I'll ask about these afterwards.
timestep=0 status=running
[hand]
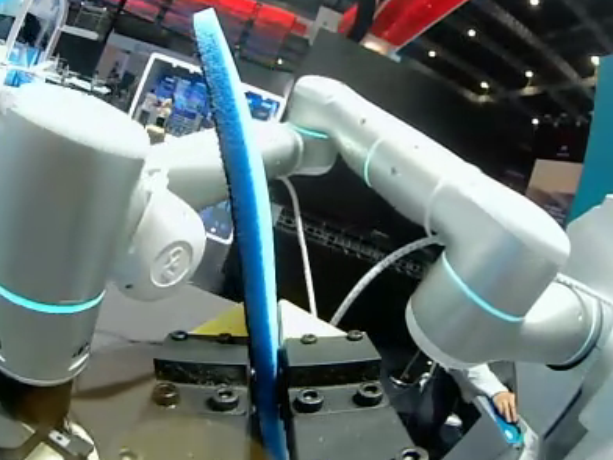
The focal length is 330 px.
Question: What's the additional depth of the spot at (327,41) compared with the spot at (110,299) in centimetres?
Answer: 131

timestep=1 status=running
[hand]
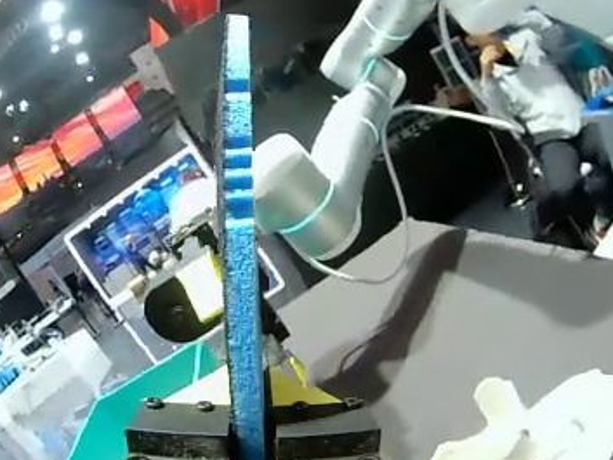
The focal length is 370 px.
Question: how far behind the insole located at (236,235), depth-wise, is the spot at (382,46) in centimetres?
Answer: 42

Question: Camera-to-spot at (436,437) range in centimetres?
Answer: 36

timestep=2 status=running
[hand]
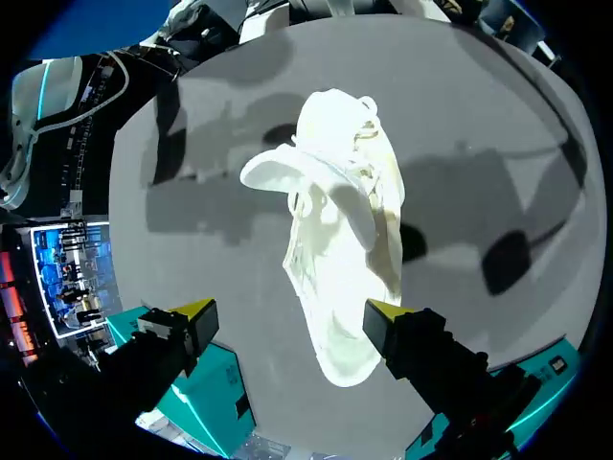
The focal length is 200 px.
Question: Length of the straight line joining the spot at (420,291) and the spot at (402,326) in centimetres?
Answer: 18

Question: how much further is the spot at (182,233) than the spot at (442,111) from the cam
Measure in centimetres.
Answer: 15

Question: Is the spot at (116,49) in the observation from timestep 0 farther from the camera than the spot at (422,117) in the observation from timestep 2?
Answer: yep

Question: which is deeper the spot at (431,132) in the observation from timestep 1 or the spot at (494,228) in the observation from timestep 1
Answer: spot at (431,132) in the observation from timestep 1

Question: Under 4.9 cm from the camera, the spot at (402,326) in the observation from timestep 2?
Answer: nope

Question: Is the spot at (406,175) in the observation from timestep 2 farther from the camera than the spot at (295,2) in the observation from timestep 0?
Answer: nope

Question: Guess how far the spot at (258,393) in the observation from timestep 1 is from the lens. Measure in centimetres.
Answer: 8

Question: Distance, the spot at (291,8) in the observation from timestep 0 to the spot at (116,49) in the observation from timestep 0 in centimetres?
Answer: 362

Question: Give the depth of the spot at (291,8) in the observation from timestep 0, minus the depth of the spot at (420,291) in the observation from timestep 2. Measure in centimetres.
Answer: 522

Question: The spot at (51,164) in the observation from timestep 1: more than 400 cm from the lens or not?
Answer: yep

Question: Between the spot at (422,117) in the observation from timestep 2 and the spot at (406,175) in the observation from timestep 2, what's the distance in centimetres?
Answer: 8

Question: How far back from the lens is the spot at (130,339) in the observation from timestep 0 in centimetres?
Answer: 63

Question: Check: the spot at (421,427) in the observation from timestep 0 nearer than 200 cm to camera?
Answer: yep

